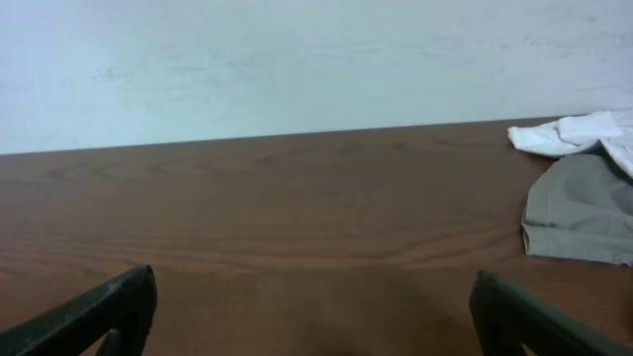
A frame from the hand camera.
(1) Depth-wise, the surface at column 30, row 270 or the surface at column 536, row 14: which comes first?
Solution: The surface at column 30, row 270
(2) Of the surface at column 111, row 57 and the surface at column 161, row 196, which has the smaller depth?
Solution: The surface at column 161, row 196
(3) In this photo, does the surface at column 248, row 323 lie less than 20 cm from the point the shot was taken from? (Y/N)
Solution: N
(4) Tell me how far into the scene the surface at column 432, row 112 sits, measured from the camera. Answer in cm.
Solution: 56.0 cm
(5) Tell me the distance from the camera to the surface at column 393, row 67. Answer in cm.
Solution: 52.8 cm
(6) How far are the surface at column 248, row 323 and the surface at column 111, row 57 from each other in cm?
Solution: 53.5 cm
